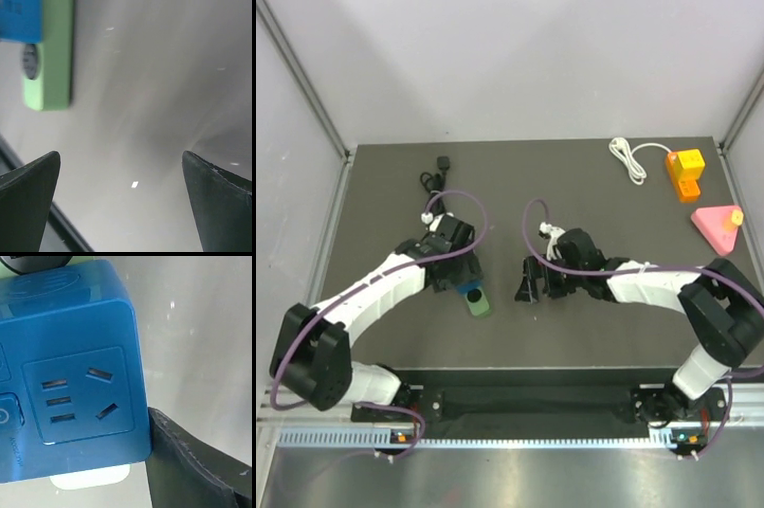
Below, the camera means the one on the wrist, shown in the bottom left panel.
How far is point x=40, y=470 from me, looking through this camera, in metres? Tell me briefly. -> The depth of point x=40, y=470 is 0.130 metres.
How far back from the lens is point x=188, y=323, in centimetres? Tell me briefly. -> The camera sees point x=188, y=323 at a depth of 22.8 centimetres.
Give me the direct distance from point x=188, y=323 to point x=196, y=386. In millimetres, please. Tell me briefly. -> The distance from point x=188, y=323 to point x=196, y=386 is 43 millimetres.
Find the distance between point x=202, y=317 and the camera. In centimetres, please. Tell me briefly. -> In camera coordinates, point x=202, y=317 has a depth of 22.9 centimetres.
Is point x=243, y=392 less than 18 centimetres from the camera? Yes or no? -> No
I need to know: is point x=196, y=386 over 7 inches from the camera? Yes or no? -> Yes
